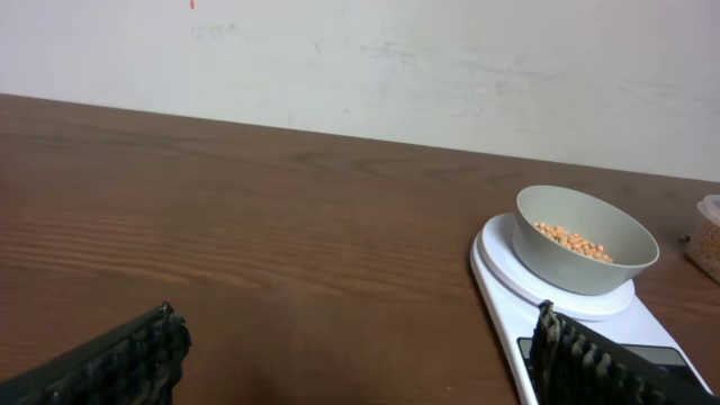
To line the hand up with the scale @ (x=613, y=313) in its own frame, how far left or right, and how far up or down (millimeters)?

Right by 210 millimeters / down by 144 millimeters.

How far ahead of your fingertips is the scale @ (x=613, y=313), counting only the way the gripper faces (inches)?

6.4 inches.

